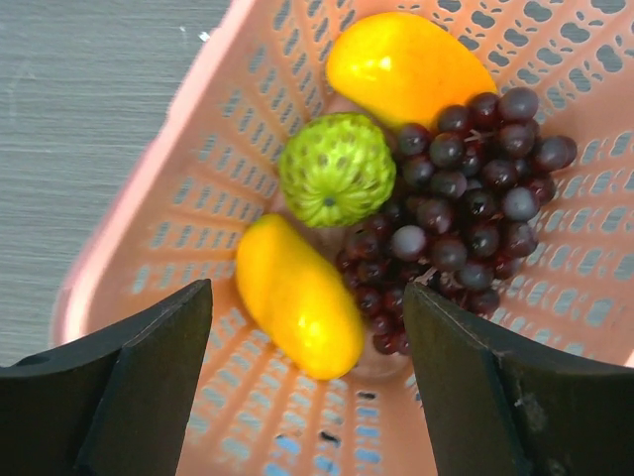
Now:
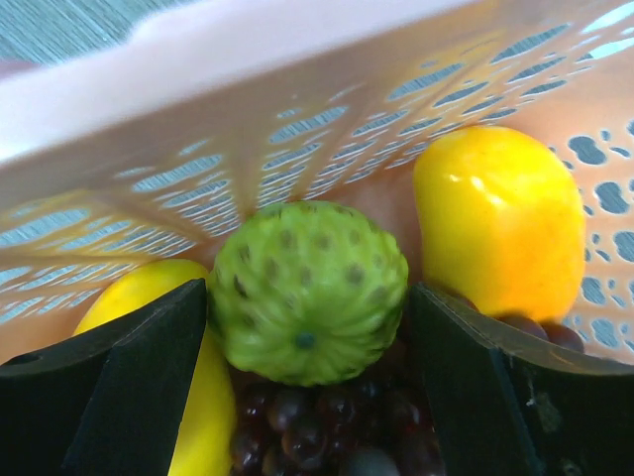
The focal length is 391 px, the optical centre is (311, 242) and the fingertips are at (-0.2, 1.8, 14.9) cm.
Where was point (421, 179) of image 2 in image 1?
[334, 83]
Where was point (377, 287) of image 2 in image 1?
[339, 158]
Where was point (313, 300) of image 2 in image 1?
[314, 182]
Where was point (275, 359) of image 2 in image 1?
[323, 216]
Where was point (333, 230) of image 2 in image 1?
[307, 141]
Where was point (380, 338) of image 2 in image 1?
[365, 181]
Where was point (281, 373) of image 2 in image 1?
[333, 222]
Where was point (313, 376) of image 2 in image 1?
[352, 216]
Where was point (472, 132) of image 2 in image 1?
[339, 40]
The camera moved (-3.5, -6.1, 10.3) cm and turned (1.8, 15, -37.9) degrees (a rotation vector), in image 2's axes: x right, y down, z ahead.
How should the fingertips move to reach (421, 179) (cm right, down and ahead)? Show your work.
Match in image 1: (334, 83)
Lens distortion: small
Corrected for the turn = (334, 83) rotated by (-1.8, -15, 37.9) degrees = (326, 113)
Disparity in x = 326 - 421 = -95 px
Pixels from centre = 326 - 311 = 15 px
Depth = (focal length * move right - pixels from centre * move ahead) / disparity = (391 * (-3.5) - 15 * 10.3) / (-95) = (-1368.5 - 154.5) / (-95) = -1523 / (-95) = 16.0 cm
Right of the camera = (x - centre x) * depth / focal length = (421 - 311) * 16.0 / 391 = 4.5 cm
Down from the camera = (y - centre y) * depth / focal length = (179 - 242) * 16.0 / 391 = -2.6 cm
Offset = (right, down, depth) - fingertips = (4.5, -2.6, 16.0) - (-0.2, 1.8, 14.9) = (4.7, -4.4, 1.1) cm
Would the fingertips close on that exact spot? no
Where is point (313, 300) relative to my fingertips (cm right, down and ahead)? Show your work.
Match in image 1: (314, 182)
Lens distortion: small
Corrected for the turn = (314, 182) rotated by (-1.8, -15, 37.9) degrees = (251, 174)
Disparity in y = 174 - 300 = -126 px
Pixels from centre = 174 - 242 = -68 px
Depth = (focal length * move down - pixels from centre * move ahead) / disparity = (391 * (-6.1) - (-68) * 10.3) / (-126) = (-2385.1 - (-700.4)) / (-126) = -1684.7 / (-126) = 13.4 cm
Right of the camera = (x - centre x) * depth / focal length = (313 - 311) * 13.4 / 391 = 0.1 cm
Down from the camera = (y - centre y) * depth / focal length = (300 - 242) * 13.4 / 391 = 2.0 cm
Offset = (right, down, depth) - fingertips = (0.1, 2.0, 13.4) - (-0.2, 1.8, 14.9) = (0.3, 0.2, -1.5) cm
Would the fingertips close on that exact spot? maybe
